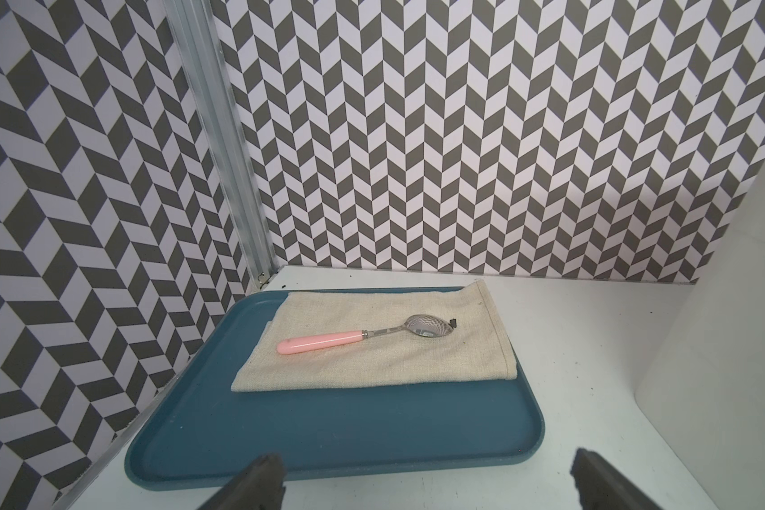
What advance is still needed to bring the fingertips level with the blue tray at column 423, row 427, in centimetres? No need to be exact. about 11 centimetres
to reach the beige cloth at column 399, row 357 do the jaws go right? no
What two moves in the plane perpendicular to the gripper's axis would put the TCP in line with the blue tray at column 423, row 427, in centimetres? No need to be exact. right 1 centimetre, then down 12 centimetres
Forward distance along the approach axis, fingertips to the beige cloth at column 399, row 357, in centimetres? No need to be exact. about 17 centimetres
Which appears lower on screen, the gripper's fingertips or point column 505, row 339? the gripper's fingertips
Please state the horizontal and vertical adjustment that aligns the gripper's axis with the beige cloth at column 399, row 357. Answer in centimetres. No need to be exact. left 1 centimetre / down 10 centimetres
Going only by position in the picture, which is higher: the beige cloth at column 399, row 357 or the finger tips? the beige cloth at column 399, row 357
